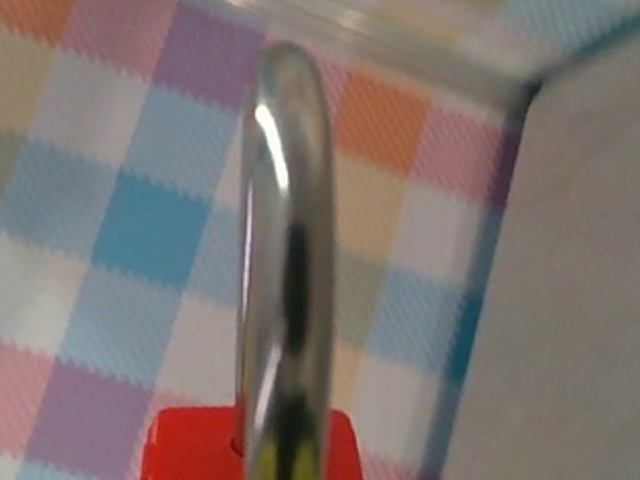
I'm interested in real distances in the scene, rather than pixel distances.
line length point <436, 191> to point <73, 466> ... 0.438 metres.
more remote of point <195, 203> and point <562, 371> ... Point <195, 203>.
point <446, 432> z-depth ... 0.769 metres.
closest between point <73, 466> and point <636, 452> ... Point <636, 452>.
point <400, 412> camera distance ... 0.759 metres.
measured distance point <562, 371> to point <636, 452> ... 0.102 metres.
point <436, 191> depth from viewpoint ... 0.821 metres.
